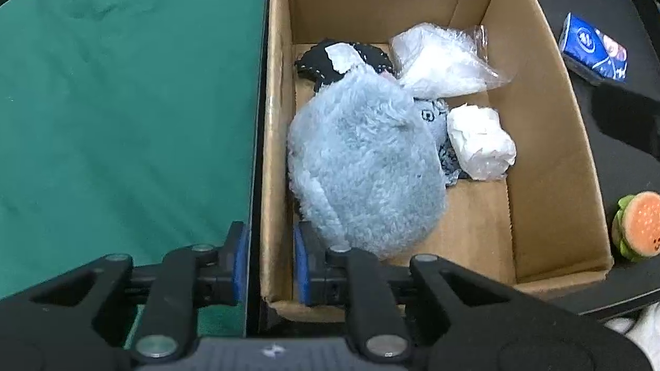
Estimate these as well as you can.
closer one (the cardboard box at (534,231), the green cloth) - The cardboard box
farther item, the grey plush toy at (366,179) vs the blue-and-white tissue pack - The blue-and-white tissue pack
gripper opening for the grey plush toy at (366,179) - 6 centimetres
